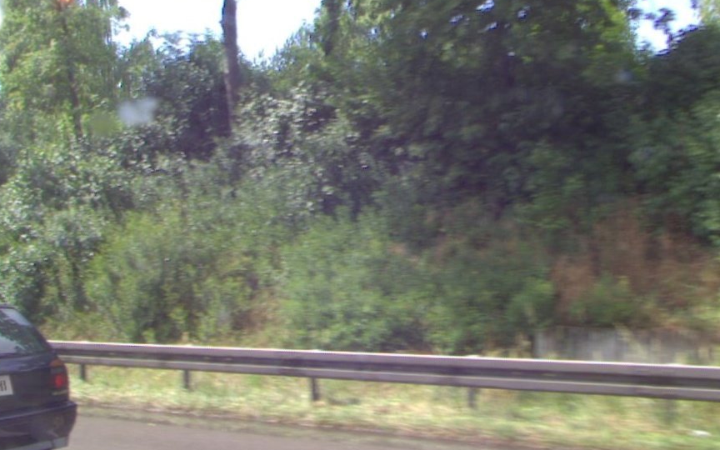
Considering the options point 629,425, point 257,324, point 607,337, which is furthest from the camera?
point 257,324

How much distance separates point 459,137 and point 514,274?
12.3ft

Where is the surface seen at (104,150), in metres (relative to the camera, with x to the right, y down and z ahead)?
(-7.03, -1.97, 22.46)

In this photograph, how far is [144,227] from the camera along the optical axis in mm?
16356

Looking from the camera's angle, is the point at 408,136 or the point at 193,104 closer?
the point at 408,136

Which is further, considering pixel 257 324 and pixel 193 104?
pixel 193 104

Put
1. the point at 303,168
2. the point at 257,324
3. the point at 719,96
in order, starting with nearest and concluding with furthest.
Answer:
1. the point at 719,96
2. the point at 257,324
3. the point at 303,168

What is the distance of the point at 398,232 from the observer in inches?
576

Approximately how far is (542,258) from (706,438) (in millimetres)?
5241

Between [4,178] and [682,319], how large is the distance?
18.3 m

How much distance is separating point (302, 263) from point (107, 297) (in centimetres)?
398

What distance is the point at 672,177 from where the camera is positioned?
44.3 ft

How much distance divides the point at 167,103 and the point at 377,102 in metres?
7.42

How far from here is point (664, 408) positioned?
305 inches

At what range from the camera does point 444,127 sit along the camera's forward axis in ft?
51.1

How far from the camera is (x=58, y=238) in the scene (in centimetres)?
1729

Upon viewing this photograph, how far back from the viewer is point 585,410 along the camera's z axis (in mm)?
8215

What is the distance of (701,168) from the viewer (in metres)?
12.0

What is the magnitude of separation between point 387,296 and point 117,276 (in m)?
5.79

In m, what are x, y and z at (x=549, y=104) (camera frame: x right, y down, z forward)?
(3.32, -2.02, 14.65)

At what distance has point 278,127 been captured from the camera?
17.7 meters

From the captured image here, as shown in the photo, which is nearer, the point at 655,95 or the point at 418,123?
the point at 655,95

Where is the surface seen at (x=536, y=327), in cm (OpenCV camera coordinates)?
(245, 139, 1145)
